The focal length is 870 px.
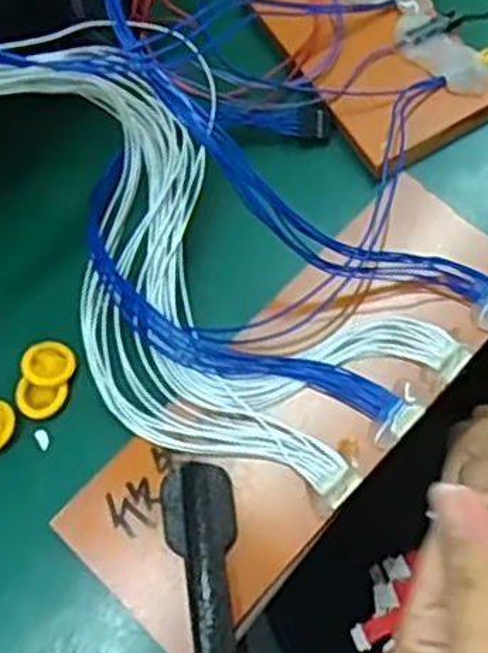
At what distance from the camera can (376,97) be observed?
0.372 meters

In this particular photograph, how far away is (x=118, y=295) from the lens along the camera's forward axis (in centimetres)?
34.8

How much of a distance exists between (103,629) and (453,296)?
17.9cm

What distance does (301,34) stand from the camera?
38.5 centimetres

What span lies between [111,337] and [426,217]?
13.9 cm

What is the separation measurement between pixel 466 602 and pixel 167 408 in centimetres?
12.8

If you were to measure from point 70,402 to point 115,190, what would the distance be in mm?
88

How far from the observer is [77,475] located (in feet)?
1.100

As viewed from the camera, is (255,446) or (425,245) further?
(425,245)

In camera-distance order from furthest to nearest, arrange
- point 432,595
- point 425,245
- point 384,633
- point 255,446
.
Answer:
point 384,633 → point 425,245 → point 255,446 → point 432,595

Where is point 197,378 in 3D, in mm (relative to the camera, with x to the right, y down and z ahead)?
(-18, 20, 336)

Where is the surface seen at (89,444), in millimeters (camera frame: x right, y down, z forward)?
(-58, 44, 338)

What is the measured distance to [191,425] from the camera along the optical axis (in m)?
0.330

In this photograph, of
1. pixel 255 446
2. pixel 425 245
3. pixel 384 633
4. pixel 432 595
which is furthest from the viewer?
pixel 384 633

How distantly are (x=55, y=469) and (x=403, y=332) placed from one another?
142mm

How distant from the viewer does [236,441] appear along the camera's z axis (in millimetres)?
325

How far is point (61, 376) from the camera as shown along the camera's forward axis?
0.347 meters

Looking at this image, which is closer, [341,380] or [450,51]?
[341,380]

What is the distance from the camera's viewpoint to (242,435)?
1.068ft

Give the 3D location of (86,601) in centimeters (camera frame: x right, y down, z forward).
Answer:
(-5.5, 9.7, 32.2)

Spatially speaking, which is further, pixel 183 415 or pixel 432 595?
pixel 183 415

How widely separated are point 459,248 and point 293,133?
0.089 meters

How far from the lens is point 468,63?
0.370 m
